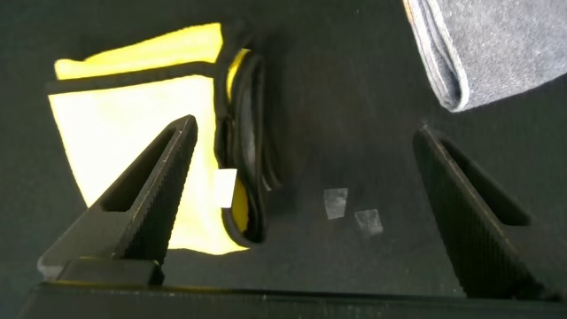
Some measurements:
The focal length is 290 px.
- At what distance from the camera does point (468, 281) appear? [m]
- about 0.084 m
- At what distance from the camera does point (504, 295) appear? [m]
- about 0.070 m
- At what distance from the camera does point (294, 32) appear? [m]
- about 0.226 m
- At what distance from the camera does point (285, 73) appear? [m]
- about 0.232 m
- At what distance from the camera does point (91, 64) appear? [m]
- about 0.201 m
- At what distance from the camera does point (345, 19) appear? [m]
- about 0.225 m
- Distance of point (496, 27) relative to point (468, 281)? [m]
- about 0.213 m
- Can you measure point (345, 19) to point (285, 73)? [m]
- about 0.063 m
